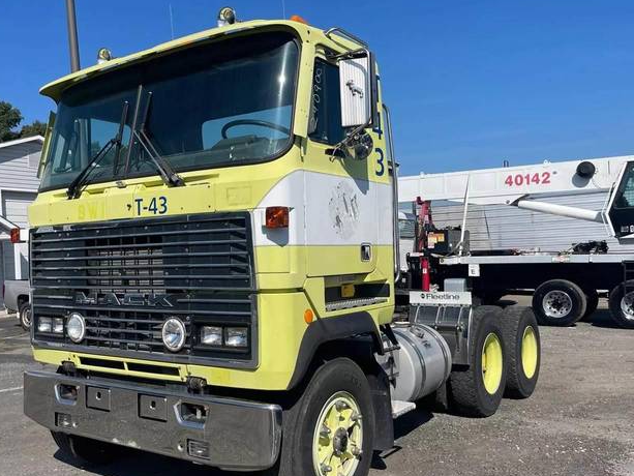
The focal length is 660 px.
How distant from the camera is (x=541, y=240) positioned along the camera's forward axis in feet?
57.8

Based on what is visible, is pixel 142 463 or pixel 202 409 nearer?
pixel 202 409

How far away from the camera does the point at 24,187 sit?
63.1 feet

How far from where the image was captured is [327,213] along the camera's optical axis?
4.17 m

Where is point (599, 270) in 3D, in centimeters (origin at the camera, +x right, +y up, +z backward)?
(577, -67, -1385)

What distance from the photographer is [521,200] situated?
15092mm

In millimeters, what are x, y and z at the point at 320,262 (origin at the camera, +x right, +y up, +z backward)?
(17, -148, -4034)

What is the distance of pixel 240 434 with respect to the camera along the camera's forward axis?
3683 mm

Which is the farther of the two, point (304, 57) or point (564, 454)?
point (564, 454)

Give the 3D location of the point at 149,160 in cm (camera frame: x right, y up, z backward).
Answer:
(-109, 50, -427)

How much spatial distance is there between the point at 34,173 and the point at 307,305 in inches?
705

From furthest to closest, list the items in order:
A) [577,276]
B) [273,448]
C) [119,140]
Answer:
1. [577,276]
2. [119,140]
3. [273,448]

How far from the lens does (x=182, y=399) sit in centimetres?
387

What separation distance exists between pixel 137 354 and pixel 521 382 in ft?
15.4

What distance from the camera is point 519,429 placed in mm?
6239

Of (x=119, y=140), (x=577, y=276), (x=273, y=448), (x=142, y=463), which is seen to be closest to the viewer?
(x=273, y=448)

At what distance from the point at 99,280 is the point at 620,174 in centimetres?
1220

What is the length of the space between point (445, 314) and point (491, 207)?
10.5m

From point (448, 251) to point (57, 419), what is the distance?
1133 centimetres

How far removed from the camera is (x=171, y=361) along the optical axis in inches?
157

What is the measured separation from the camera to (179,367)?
3.99 metres

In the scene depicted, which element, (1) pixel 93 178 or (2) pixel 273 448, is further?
(1) pixel 93 178

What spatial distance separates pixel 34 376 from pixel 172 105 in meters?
2.18
